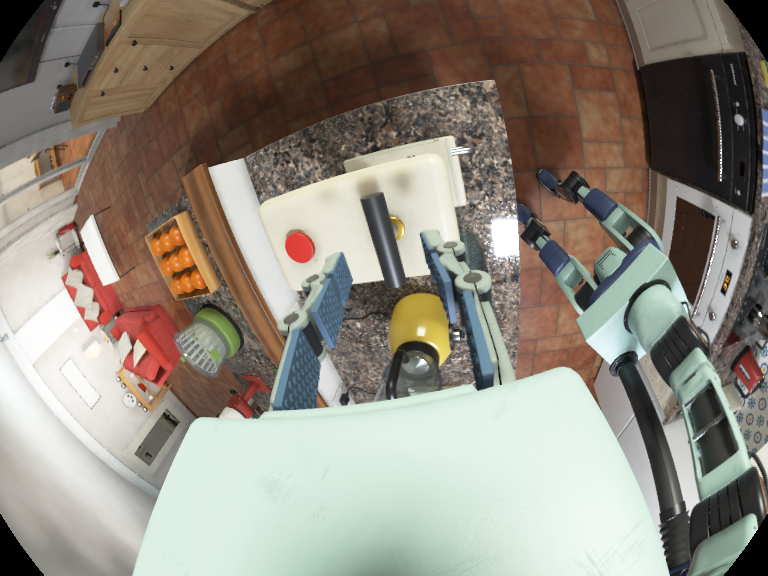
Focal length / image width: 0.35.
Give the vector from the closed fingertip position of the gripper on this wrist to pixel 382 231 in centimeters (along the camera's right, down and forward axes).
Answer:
(-0.2, -3.3, 3.7)

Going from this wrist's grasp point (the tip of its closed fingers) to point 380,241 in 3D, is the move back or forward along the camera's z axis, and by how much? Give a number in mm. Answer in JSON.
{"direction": "forward", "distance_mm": 41}

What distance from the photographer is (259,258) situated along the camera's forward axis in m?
0.64

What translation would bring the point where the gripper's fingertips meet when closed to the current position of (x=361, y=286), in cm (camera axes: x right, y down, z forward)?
(-6.0, 0.8, 53.9)

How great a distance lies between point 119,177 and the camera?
1.81 meters

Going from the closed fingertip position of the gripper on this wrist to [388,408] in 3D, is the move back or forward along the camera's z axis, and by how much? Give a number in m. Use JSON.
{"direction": "back", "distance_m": 0.118}

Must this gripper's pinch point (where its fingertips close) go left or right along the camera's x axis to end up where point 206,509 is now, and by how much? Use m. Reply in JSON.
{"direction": "left", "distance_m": 0.034}

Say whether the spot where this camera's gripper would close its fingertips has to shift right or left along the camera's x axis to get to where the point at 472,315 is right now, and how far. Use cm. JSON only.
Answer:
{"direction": "right", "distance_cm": 3.0}

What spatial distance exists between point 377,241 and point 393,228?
0.03 m

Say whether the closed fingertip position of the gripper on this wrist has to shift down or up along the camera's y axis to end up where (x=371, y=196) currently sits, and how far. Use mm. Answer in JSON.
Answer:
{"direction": "up", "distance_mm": 59}

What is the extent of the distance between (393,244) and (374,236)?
17 millimetres

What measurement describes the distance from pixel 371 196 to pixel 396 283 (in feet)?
0.25

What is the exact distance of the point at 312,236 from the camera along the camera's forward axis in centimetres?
27.3

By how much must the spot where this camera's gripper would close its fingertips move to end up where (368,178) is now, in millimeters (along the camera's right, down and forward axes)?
(-15, -88, 60)

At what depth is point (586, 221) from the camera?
123.2cm

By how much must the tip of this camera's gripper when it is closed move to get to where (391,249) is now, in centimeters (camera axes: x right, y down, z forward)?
(0.5, -2.0, 4.5)

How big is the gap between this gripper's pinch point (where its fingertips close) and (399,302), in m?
0.52

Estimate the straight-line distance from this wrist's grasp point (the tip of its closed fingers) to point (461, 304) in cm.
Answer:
6.9

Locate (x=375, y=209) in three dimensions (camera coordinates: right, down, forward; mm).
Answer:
(-6, -60, 198)

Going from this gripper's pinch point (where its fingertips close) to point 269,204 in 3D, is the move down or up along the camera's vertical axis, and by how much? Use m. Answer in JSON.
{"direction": "up", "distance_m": 0.081}
